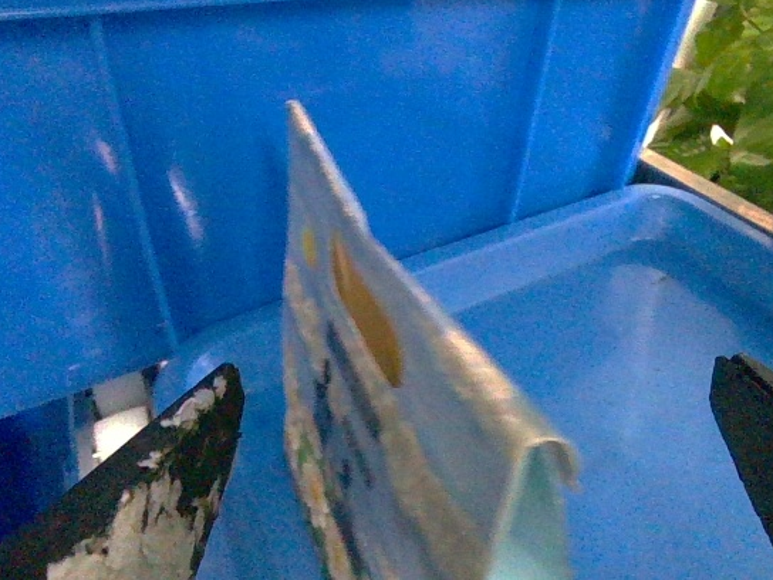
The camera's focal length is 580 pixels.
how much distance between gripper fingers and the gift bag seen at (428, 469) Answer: about 20 mm
